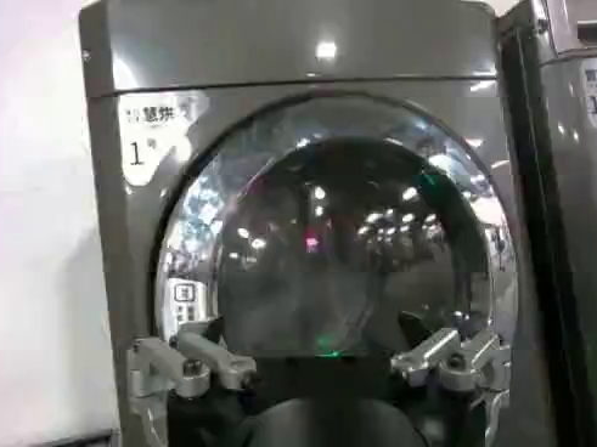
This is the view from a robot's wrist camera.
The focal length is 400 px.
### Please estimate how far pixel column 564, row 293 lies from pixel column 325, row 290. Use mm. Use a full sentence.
In the real scene, pixel column 564, row 293 and pixel column 325, row 290 are separated by 442 millimetres, point to point.

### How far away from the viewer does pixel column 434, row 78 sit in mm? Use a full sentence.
Pixel column 434, row 78 lies at roughly 663 millimetres from the camera.

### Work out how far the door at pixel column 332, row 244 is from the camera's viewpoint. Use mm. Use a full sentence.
The camera sees the door at pixel column 332, row 244 at a depth of 634 millimetres.

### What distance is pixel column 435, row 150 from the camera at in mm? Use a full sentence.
The camera sees pixel column 435, row 150 at a depth of 637 millimetres.

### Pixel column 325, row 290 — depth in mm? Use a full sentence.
By my estimate, pixel column 325, row 290 is 624 millimetres from the camera.

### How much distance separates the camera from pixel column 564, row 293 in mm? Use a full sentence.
The range from the camera to pixel column 564, row 293 is 714 millimetres.

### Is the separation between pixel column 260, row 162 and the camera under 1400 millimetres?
Yes

